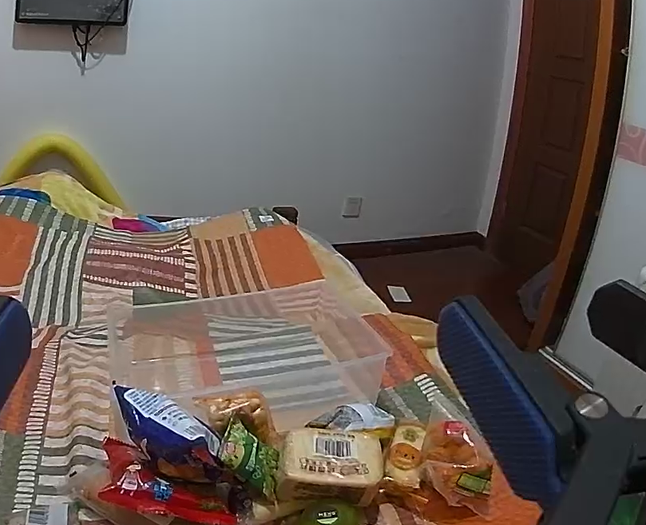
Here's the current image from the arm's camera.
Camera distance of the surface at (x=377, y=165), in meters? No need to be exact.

approx. 2.20 meters

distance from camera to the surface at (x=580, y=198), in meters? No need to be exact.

approx. 1.34 meters

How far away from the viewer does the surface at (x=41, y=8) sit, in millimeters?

approx. 1239 millimeters

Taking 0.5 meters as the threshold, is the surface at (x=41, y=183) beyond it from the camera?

yes

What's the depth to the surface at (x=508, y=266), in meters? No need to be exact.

approx. 2.45 meters

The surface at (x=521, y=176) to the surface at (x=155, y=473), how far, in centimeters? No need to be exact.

approx. 238 centimeters

